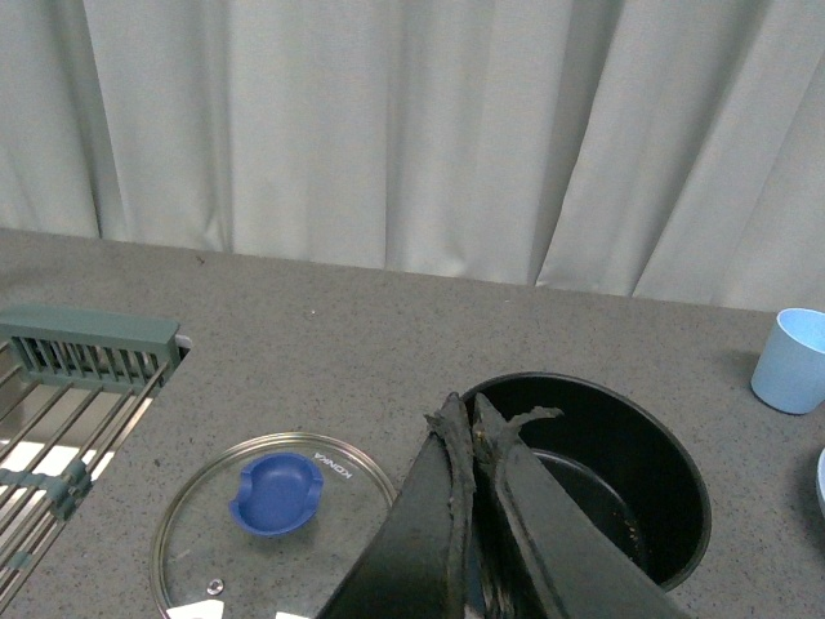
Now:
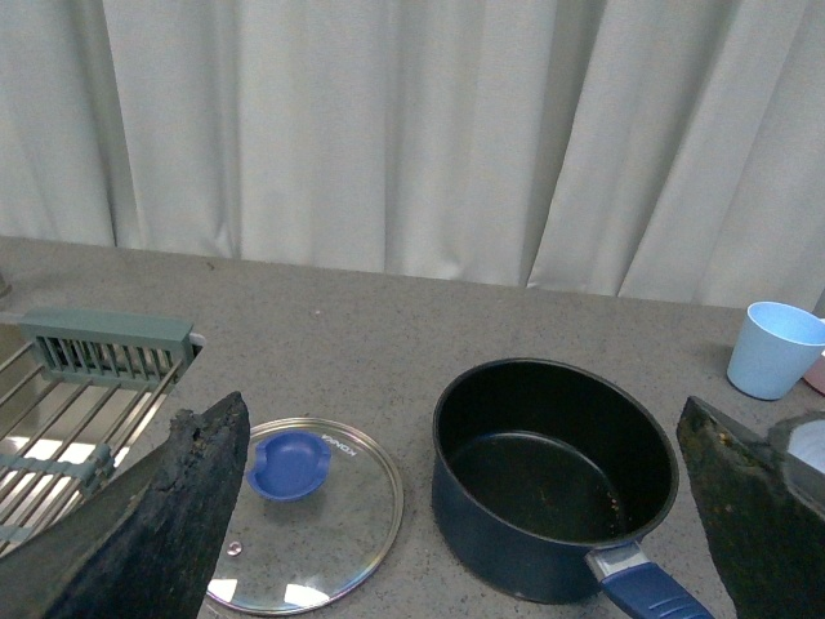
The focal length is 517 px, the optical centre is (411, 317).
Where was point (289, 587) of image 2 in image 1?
out of view
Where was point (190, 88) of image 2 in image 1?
[175, 69]
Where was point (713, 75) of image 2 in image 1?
[746, 59]
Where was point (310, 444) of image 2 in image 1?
[300, 468]
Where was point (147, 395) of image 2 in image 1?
[132, 398]
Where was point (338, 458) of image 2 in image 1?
[332, 479]
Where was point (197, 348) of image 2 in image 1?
[184, 351]
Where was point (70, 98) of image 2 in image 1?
[46, 79]
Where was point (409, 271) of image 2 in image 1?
[411, 267]
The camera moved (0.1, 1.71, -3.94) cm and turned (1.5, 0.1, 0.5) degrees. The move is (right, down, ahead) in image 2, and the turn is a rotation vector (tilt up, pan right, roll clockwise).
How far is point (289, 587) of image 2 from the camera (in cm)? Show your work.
Match in image 1: out of view, so can't triangulate
Depth by eye ≈ 34.2 cm
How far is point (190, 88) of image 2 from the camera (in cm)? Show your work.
Match in image 1: (175, 69)
Lens distortion: small
With the camera's turn undone = (175, 69) rotated by (-1.5, -0.1, -0.5) degrees = (175, 87)
Shift in x = 175 - 190 = -15 px
Pixels from centre = 175 - 411 = -236 px
Depth = (focal length · move right - pixels from centre · move ahead) / shift = (517 · 0.1 - (-236) · (-3.94)) / (-15) = (51.7 - 929.84) / (-15) = -878.14 / (-15) = 58.5 cm
